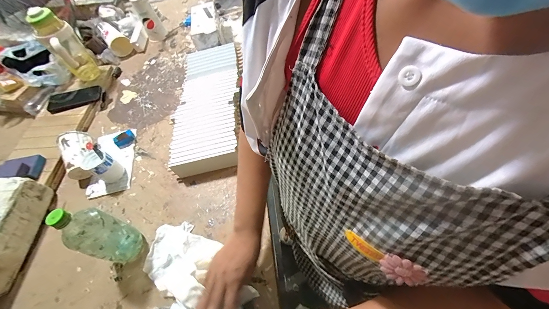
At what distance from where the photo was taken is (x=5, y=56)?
38.20 inches

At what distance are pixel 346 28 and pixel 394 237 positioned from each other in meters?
0.18

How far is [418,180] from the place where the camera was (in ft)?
0.57

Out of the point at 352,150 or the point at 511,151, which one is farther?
the point at 352,150

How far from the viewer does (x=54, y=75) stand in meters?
0.98

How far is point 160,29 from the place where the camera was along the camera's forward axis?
3.709ft

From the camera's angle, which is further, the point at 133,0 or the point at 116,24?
the point at 116,24

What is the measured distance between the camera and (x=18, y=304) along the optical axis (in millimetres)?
558

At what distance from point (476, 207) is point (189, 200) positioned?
594mm

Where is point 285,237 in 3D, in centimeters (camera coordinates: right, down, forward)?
(6.1, 44.9, 131.3)

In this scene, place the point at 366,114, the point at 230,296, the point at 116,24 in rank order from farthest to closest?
the point at 116,24 → the point at 230,296 → the point at 366,114

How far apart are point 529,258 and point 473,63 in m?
0.14

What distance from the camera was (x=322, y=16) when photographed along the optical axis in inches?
7.73

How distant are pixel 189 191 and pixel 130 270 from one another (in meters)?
0.22

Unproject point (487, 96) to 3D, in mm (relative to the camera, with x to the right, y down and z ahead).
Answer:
(122, -33, 139)

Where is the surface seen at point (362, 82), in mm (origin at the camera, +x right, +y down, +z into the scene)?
(66, -54, 181)

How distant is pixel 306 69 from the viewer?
222 mm

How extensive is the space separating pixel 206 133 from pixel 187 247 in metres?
0.29

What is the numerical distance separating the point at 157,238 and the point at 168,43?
917 millimetres

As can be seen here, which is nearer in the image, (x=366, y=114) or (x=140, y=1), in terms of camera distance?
(x=366, y=114)

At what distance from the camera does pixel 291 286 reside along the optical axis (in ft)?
3.97

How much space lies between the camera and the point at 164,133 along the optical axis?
0.79 meters

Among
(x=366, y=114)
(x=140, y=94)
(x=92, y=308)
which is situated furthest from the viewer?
(x=140, y=94)
